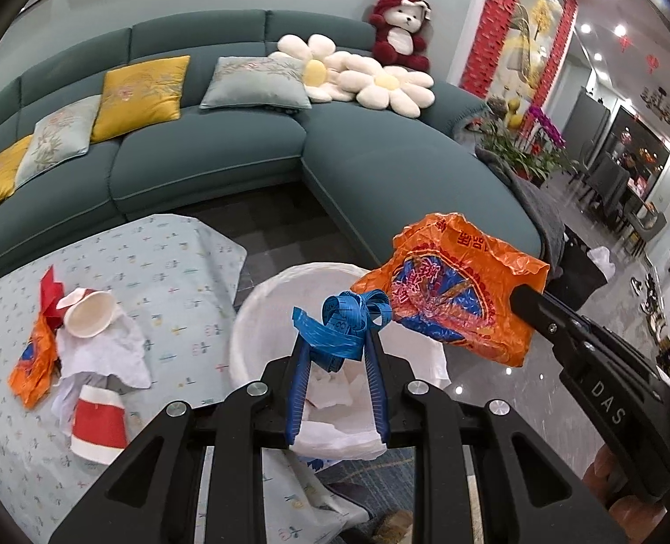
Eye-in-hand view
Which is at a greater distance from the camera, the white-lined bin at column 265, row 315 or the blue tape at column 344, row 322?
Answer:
white-lined bin
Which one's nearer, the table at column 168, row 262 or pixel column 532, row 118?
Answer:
table at column 168, row 262
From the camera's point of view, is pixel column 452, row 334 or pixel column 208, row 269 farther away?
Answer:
pixel column 208, row 269
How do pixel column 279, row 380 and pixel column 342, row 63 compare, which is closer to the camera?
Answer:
pixel column 279, row 380
